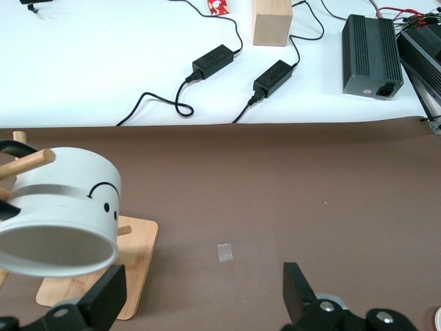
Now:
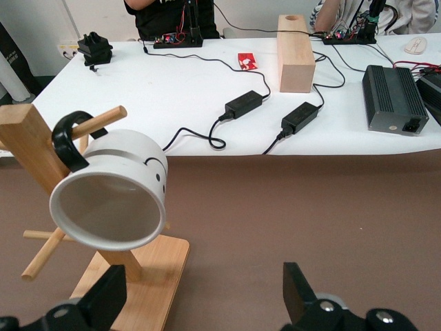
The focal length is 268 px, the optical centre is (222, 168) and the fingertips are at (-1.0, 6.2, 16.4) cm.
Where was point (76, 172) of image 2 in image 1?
[7, 221]
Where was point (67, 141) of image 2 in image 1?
out of view
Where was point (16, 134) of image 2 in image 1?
out of view
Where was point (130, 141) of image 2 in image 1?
[70, 168]
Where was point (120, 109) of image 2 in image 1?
[44, 156]
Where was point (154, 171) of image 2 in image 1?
[102, 201]
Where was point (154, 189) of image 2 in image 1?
[101, 226]
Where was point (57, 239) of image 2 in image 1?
[3, 275]
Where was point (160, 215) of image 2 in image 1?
[113, 248]
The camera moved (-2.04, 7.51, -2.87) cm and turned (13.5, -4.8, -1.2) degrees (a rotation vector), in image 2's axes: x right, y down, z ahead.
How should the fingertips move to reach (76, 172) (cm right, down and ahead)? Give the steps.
Match in image 1: (7, 221)
Lens distortion: small
Corrected for the turn = (7, 221) rotated by (-13.5, 4.8, 1.2) degrees = (26, 281)
Shift in y = 281 - 172 = 109 px
Pixels from centre = 281 - 168 = 113 px
Depth = (focal length · move down - pixels from centre · move ahead) / shift = (268 · 7.51 - 113 · (-2.87)) / 109 = (2012.68 - (-324.31)) / 109 = 2336.99 / 109 = 21.4 cm
Right of the camera = (x - centre x) · depth / focal length = (76 - 222) · 21.4 / 268 = -11.7 cm
Down from the camera = (y - centre y) · depth / focal length = (172 - 168) · 21.4 / 268 = 0.3 cm
From the fingertips = (right, down, depth) - fingertips = (-11.7, 0.3, 21.4) - (-1.0, 6.2, 16.4) = (-10.7, -5.9, 5.0) cm
Is that point where the fingertips would close? no
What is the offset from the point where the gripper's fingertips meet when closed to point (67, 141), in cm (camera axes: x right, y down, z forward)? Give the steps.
Match in image 1: out of view, so can't triangulate
Estimated depth ≈ 20.8 cm
Right of the camera = (x - centre x) · depth / focal length = (67 - 222) · 20.8 / 268 = -12.0 cm
Down from the camera = (y - centre y) · depth / focal length = (141 - 168) · 20.8 / 268 = -2.1 cm
From the fingertips = (right, down, depth) - fingertips = (-12.0, -2.1, 20.8) - (-1.0, 6.2, 16.4) = (-11.0, -8.3, 4.4) cm
Is that point where the fingertips would close? no
